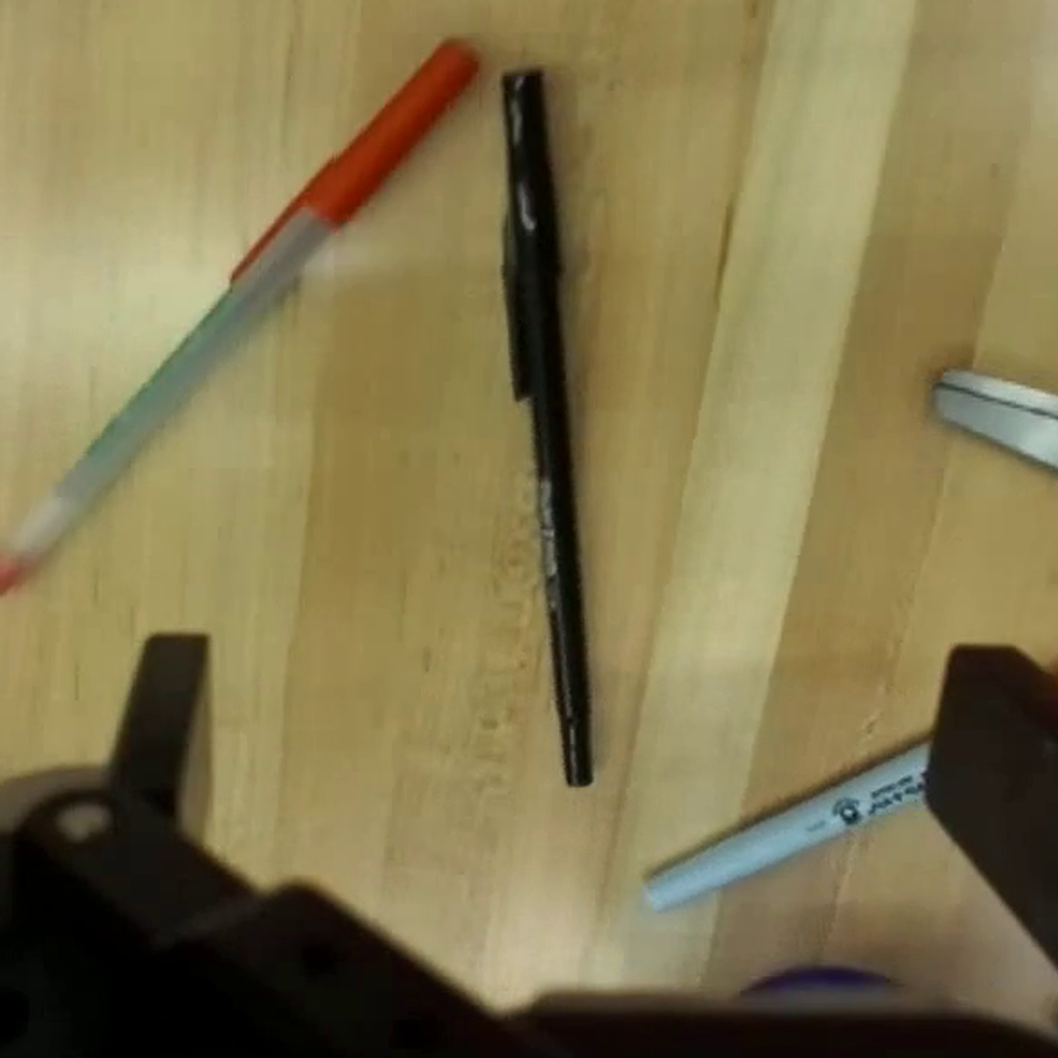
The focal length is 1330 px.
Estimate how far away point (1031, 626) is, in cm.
28.7
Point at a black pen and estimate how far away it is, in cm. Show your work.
Pixel: (547, 416)
Edges: (519, 71), (568, 785)
Apparent size = √((568 − 519)² + (785 − 71)²) = 716 px
True size ≈ 15.2 cm
Distance from the camera = focal length × true size / apparent size = 1330 × 15.2 / 716 = 28.2 cm
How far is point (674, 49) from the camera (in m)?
0.258
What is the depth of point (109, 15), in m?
0.263
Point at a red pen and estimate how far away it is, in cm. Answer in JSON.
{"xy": [227, 325], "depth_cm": 27.5}
